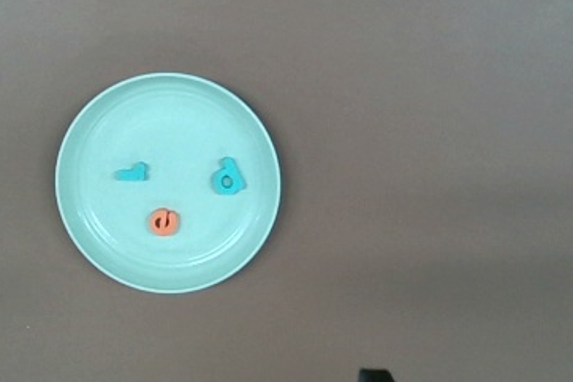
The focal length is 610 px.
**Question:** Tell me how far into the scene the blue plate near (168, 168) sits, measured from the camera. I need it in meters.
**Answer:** 0.558 meters, roughly.

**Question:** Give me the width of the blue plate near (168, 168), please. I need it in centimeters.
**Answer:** Roughly 19.8 centimeters.

